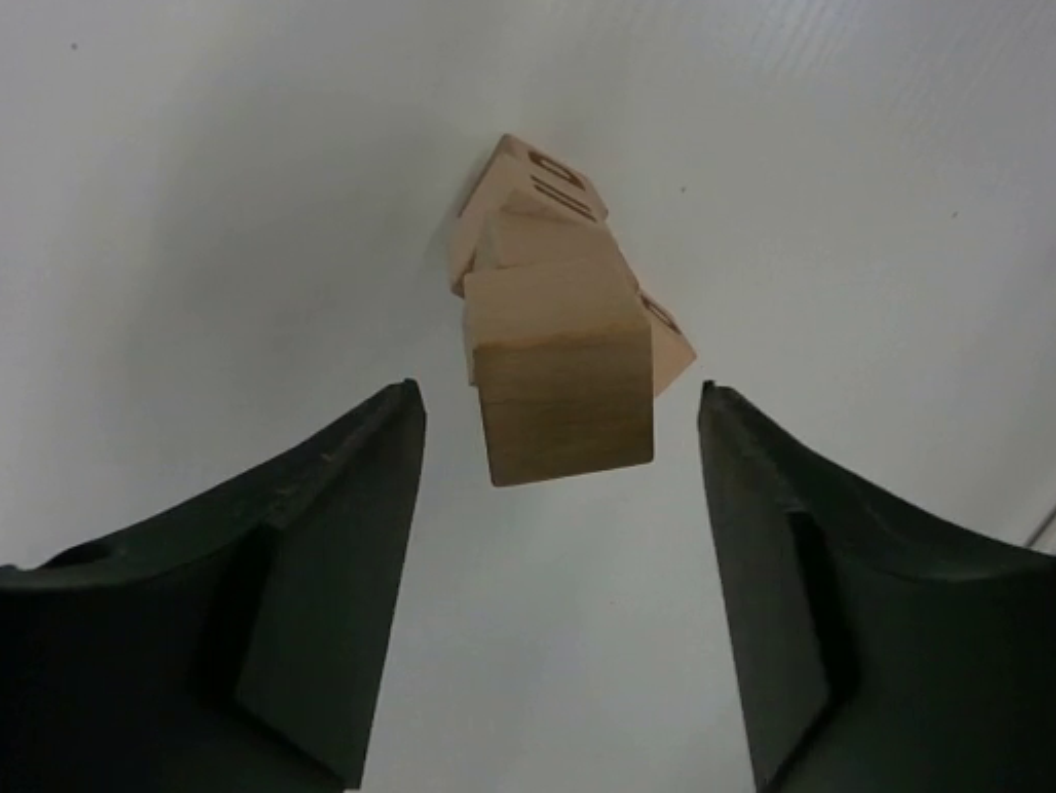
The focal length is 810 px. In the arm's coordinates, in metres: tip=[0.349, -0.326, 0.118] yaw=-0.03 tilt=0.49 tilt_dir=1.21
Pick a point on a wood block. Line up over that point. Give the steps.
Wood block: pixel (510, 187)
Spot straight below the gripper: (556, 401)
Gap right in the image ≈ -0.003 m
Gap up in the image ≈ 0.026 m
Image right, in the arm's axes = (cos(yaw), sin(yaw)) = (cos(-0.03), sin(-0.03)) = (1.000, -0.030)
Image up, in the arm's axes = (-sin(yaw), cos(yaw)) = (0.030, 1.000)
Move = gap right × image right + gap up × image up = -0.003 × (1.000, -0.030) + 0.026 × (0.030, 1.000) = (-0.002, 0.026) m
Goal = tip + move = (0.349, -0.326) + (-0.002, 0.026) = (0.347, -0.300) m
Distance to move = √((-0.002)² + 0.026²) = 0.026 m
Already lined up (within 0.02 m)? 0.026 ≥ 0.02, so no
